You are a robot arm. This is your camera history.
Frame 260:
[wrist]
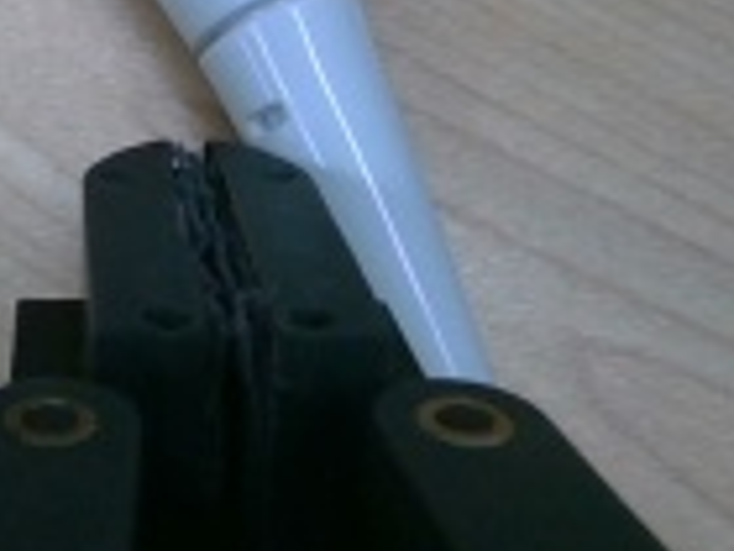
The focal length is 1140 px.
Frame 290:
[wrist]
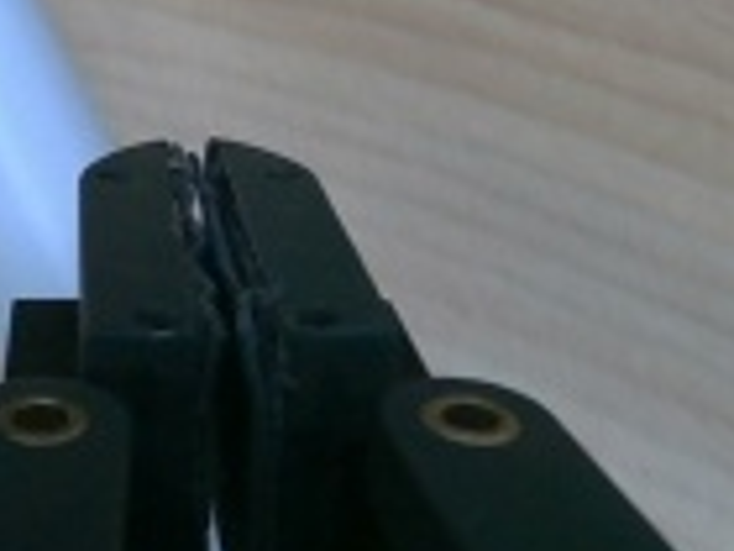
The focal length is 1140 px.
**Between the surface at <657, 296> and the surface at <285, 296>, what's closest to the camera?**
the surface at <285, 296>

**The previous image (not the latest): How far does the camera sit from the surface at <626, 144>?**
approx. 12.7 centimeters

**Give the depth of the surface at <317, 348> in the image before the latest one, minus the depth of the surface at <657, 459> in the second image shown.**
-7.8 centimeters

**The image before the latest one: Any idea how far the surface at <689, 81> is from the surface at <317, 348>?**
approx. 6.7 centimeters

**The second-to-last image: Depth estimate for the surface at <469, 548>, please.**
approx. 6.5 centimeters

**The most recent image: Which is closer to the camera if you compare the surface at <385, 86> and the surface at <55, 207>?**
the surface at <55, 207>

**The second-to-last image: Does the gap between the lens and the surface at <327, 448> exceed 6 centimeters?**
yes

